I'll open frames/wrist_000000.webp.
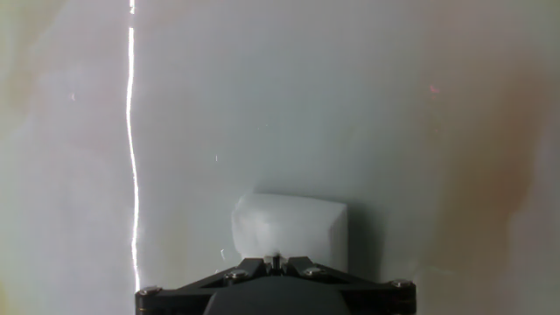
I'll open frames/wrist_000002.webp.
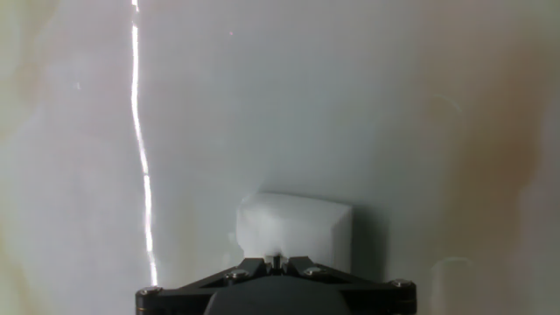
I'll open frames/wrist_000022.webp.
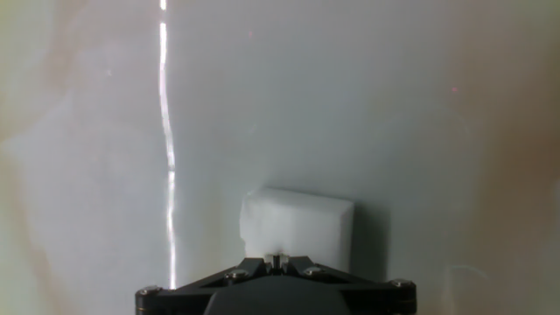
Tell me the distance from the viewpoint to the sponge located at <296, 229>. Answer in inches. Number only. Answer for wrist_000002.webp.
9.0
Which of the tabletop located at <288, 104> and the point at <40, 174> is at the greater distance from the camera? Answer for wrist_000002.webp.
point at <40, 174>
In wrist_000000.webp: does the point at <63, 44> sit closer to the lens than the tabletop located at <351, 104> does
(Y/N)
N.
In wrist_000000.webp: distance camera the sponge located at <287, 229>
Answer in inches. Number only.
9.2
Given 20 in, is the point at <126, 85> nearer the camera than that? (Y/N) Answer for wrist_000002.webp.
Y.
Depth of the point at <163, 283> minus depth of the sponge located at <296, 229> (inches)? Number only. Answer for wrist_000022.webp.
3.1
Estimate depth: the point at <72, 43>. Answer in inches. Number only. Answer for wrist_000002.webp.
11.5
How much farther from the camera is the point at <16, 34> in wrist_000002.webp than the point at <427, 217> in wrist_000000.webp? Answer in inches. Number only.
2.7
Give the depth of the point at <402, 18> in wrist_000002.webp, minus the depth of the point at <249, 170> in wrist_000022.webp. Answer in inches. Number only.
-2.1
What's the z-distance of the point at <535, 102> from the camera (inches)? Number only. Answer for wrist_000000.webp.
8.4
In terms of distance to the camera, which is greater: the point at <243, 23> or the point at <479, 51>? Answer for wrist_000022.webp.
point at <243, 23>
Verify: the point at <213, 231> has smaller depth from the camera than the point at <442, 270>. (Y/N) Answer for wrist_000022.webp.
N.
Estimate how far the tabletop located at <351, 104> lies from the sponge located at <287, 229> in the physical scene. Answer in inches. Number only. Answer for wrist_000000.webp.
3.3
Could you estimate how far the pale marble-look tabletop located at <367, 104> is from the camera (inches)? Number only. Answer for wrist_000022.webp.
9.6
